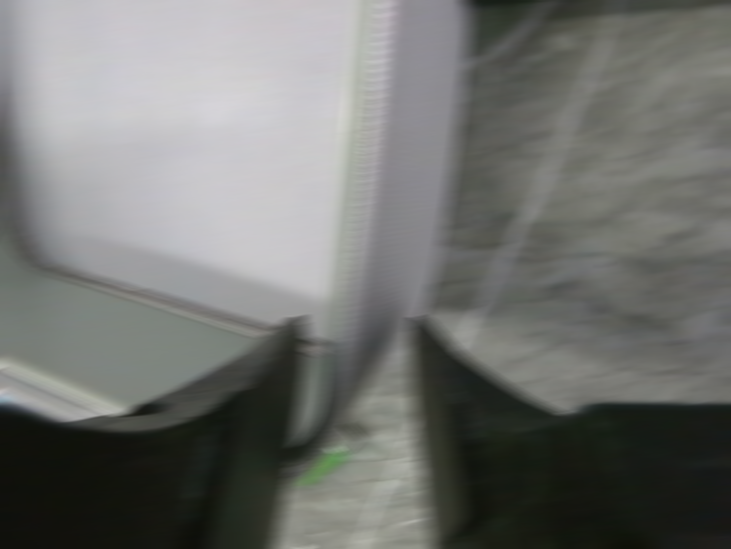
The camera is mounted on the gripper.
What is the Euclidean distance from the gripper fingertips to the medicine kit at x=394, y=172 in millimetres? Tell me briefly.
The medicine kit at x=394, y=172 is located 60 millimeters from the end effector's fingertips.
